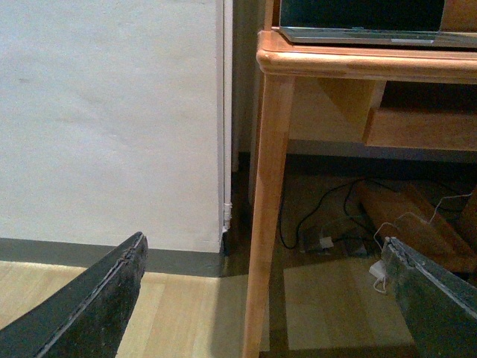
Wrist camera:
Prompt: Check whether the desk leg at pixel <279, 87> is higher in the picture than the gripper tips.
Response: Yes.

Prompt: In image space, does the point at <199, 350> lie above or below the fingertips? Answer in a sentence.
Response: In the picture, the point at <199, 350> is below the fingertips.

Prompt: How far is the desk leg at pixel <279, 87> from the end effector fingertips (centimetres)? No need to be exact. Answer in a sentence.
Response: The distance separating the desk leg at pixel <279, 87> from the fingertips is 30 cm.

